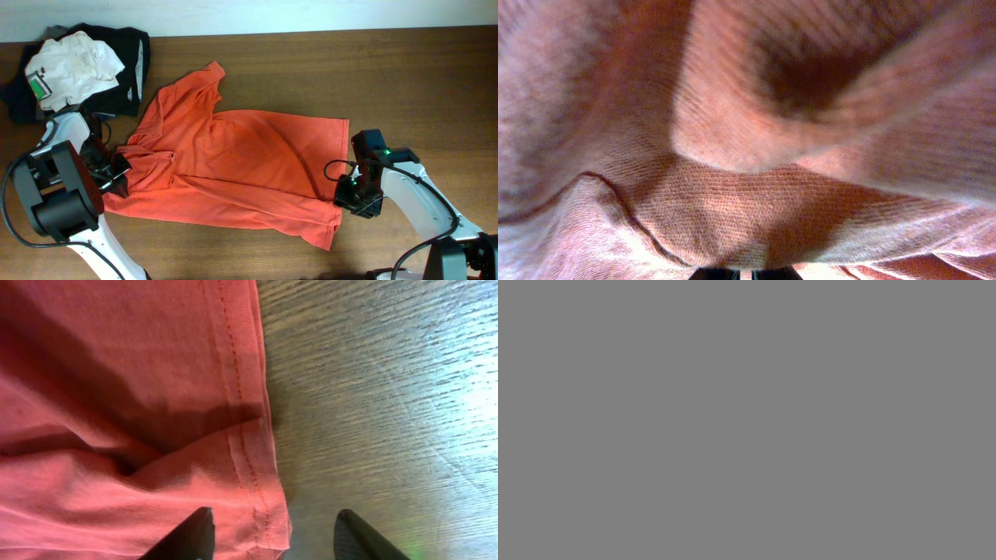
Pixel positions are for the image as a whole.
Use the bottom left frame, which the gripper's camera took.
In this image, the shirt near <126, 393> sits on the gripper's left.
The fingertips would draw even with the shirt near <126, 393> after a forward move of 41 mm.
